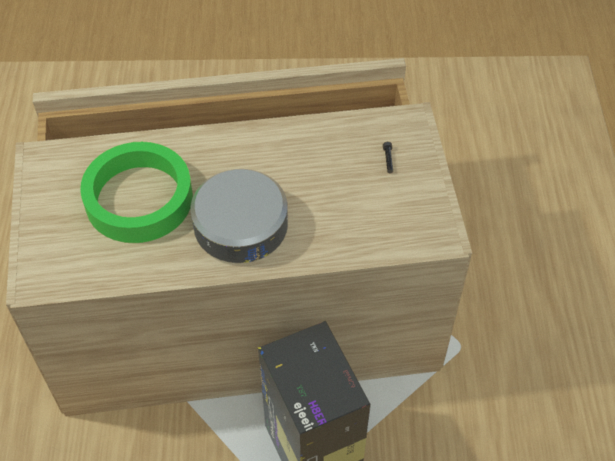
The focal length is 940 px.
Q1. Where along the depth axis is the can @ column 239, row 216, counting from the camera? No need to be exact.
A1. About 81 cm.

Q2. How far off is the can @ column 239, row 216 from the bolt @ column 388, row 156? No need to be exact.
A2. About 17 cm.

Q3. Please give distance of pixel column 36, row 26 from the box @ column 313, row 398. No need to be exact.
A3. About 216 cm.

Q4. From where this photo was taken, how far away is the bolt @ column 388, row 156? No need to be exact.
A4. About 89 cm.

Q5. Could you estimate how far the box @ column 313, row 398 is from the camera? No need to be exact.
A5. About 81 cm.

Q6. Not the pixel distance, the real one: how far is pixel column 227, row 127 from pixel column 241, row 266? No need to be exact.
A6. About 16 cm.

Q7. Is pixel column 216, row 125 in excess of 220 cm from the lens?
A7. No.

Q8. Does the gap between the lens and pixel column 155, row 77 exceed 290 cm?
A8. No.

